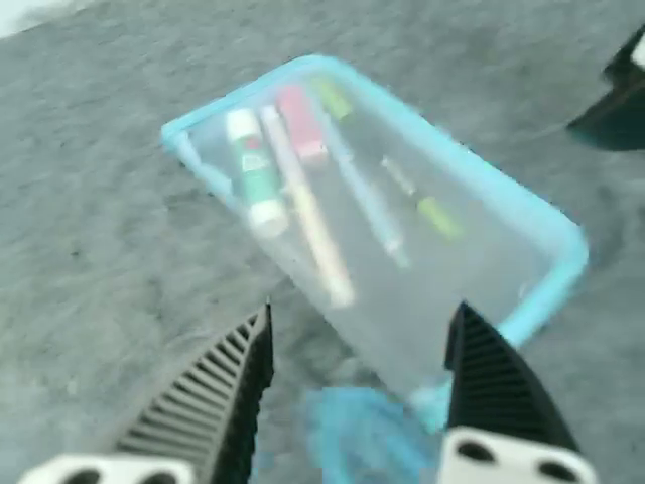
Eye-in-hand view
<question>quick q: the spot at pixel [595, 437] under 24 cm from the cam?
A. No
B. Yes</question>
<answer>B.</answer>
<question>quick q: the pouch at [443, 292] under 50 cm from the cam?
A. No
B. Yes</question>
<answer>B.</answer>
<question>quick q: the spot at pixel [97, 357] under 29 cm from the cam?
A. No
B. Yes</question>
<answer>B.</answer>
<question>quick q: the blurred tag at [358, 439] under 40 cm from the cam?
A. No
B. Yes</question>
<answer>B.</answer>
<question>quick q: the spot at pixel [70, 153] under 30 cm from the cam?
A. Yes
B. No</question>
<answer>A.</answer>
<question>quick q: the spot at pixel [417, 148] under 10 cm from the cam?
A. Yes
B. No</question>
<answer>B.</answer>
